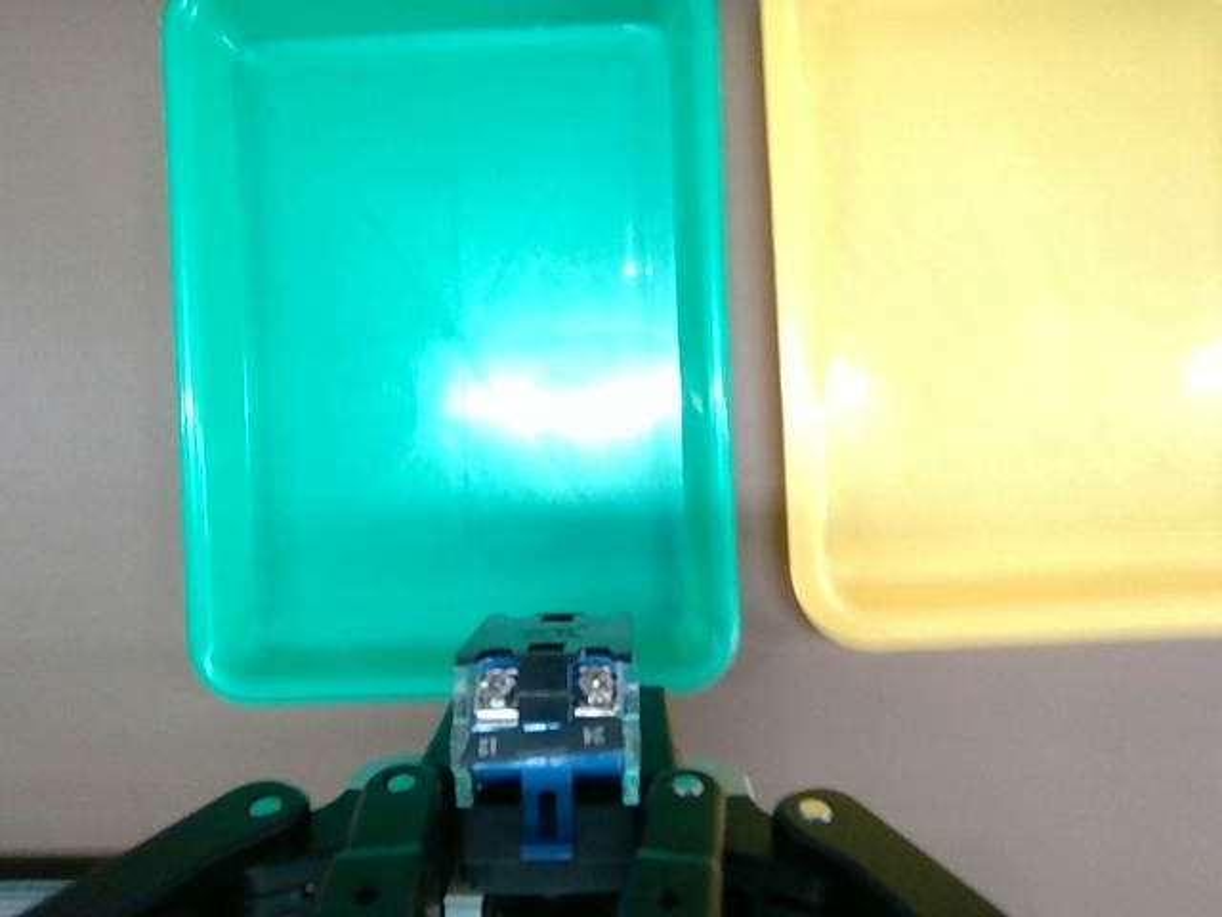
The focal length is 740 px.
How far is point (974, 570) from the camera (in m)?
0.35
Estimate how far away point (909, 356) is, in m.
0.36
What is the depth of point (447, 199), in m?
0.36
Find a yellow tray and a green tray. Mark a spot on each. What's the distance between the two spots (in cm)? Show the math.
Yellow tray: at (999, 167), depth ≈ 35.4 cm
Green tray: at (447, 230), depth ≈ 35.8 cm
Difference across the image ≈ 26.9 cm
Depth difference = 35.8 − 35.4 = 0.4 cm
Total distance = √(difference across the image² + depth difference²) = √(26.9² + 0.4²) = 26.9 cm
